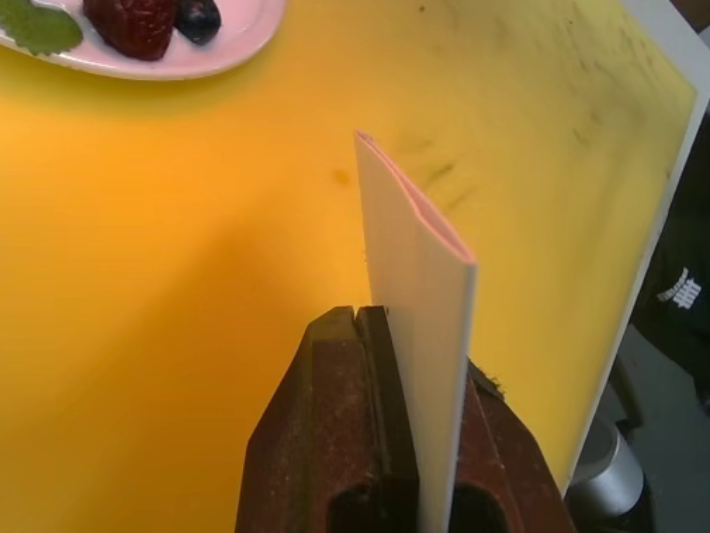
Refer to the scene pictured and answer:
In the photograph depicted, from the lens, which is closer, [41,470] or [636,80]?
[41,470]

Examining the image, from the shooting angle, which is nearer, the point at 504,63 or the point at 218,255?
the point at 218,255

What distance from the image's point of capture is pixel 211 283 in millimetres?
122

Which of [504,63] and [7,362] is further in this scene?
[504,63]

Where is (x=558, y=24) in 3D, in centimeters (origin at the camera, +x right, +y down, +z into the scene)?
(11.4, -13.6, 32.3)

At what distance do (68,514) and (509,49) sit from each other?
261 millimetres

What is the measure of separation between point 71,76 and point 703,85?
1.820 feet

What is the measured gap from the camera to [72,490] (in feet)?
0.295

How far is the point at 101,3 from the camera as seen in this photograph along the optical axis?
0.115 m

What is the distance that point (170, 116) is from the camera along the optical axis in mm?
136

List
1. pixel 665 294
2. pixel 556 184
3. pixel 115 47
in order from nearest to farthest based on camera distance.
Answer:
1. pixel 115 47
2. pixel 556 184
3. pixel 665 294

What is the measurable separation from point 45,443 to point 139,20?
0.087 meters

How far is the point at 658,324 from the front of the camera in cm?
91.3

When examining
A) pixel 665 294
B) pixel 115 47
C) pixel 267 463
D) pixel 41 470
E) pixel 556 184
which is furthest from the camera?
pixel 665 294

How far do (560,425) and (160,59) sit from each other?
153mm

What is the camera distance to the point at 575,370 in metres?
0.192

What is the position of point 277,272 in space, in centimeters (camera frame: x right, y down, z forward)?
(-1.9, 0.1, 13.3)

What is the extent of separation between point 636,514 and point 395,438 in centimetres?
36.9

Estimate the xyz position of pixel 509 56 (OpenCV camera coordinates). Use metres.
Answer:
(0.071, -0.098, 0.266)

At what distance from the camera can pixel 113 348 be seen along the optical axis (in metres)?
0.103

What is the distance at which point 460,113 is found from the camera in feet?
0.713

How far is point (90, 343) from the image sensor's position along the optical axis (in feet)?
0.333

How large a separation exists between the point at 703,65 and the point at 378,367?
2.014 feet
